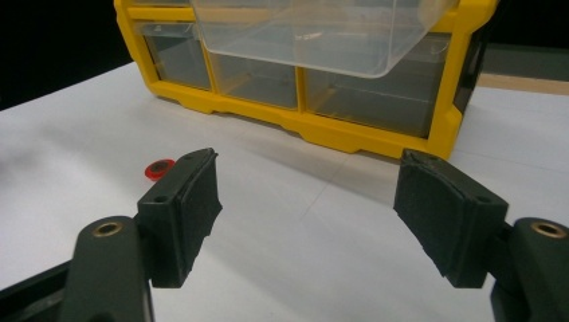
1. Q: distance between the surface at (427, 259) and the surface at (34, 157)?
1) 402 mm 2) 268 mm 3) 179 mm
1
2. Q: distance between the surface at (448, 223) and the surface at (330, 55)?
1) 87 mm 2) 171 mm
1
3. Q: distance between the surface at (191, 62) and the surface at (274, 44)?
1) 238 mm 2) 138 mm 3) 80 mm 4) 411 mm
1
4. What's the distance from my viewpoint to the surface at (191, 62)?
1) 351 mm 2) 586 mm
1
5. Find the distance between the surface at (34, 157) and the camera.
1) 151 mm 2) 325 mm 3) 698 mm 4) 70 mm
2
6. I'd like the distance from the camera to the surface at (376, 36).
1) 50 mm 2) 77 mm 3) 183 mm 4) 119 mm
4
7. Which object has the greater depth, the surface at (448, 223) or the surface at (274, 44)?
1) the surface at (274, 44) 2) the surface at (448, 223)
1
8. Which is closer to where the photo was taken from, the surface at (427, 259) or the surface at (330, 55)?
1) the surface at (330, 55) 2) the surface at (427, 259)
1
